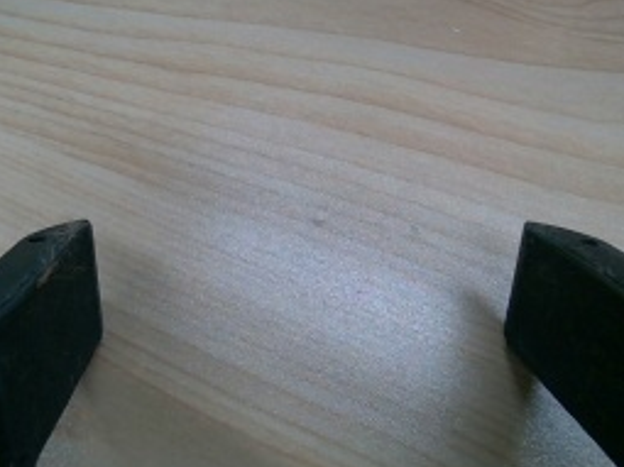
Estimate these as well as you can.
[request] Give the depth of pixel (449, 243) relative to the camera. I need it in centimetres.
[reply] Approximately 11.4 centimetres.
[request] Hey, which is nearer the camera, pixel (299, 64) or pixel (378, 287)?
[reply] Pixel (378, 287).
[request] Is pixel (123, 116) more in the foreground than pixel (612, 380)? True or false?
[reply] False.
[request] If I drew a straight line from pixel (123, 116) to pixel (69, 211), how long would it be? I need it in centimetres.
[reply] Approximately 2.7 centimetres.
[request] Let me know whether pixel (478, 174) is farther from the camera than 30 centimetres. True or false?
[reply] False.
